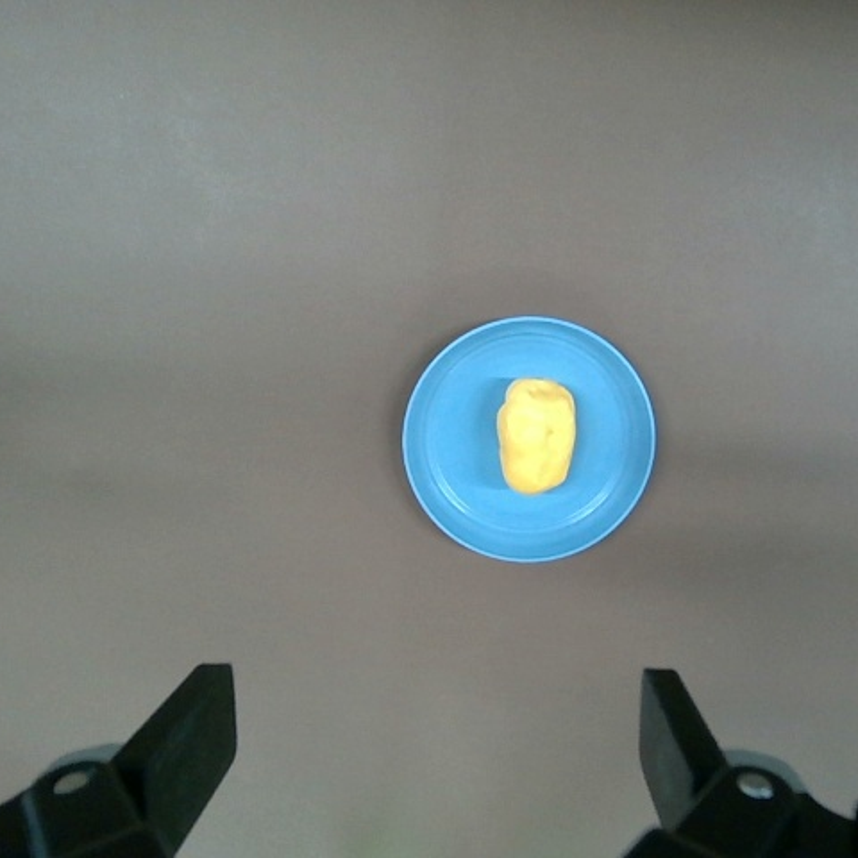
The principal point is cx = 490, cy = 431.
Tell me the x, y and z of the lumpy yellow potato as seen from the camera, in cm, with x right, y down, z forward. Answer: (3.3, -1.2, 50.6)
